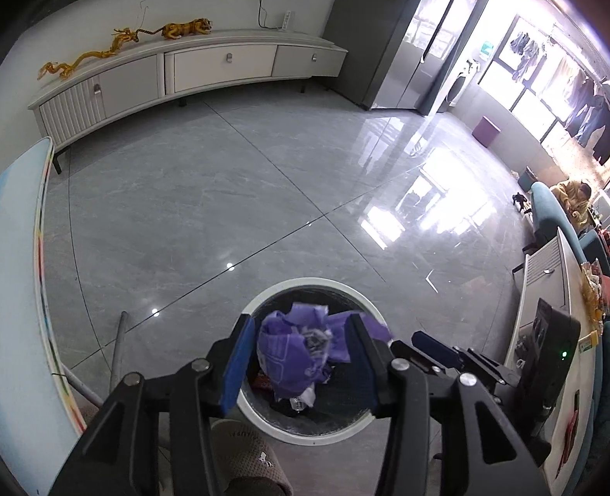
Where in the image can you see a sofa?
(550, 212)

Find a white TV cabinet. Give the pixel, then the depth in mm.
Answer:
(187, 69), 770 mm

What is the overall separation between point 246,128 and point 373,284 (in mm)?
863

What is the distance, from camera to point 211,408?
0.06m

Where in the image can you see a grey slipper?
(249,462)

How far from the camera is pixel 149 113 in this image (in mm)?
910

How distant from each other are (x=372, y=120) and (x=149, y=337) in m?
1.65

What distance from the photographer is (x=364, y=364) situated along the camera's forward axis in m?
0.09

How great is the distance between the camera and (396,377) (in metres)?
0.07

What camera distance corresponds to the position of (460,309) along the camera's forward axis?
76.2 centimetres

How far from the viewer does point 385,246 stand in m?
0.81

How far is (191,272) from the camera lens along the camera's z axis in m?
0.58

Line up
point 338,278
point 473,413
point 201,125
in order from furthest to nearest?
point 201,125, point 338,278, point 473,413

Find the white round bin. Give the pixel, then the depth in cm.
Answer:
(315, 283), 35.8 cm

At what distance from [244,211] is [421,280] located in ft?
2.14

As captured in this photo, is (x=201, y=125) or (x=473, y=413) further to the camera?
(x=201, y=125)

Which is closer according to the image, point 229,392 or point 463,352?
point 229,392

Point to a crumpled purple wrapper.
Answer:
(292,357)

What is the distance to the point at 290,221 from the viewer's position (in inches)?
29.77

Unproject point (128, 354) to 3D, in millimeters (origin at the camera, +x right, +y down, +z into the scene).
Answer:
(-432, 255, 422)

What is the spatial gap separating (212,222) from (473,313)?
102.9 centimetres

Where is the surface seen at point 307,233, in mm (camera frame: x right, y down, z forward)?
(9, -45, 750)
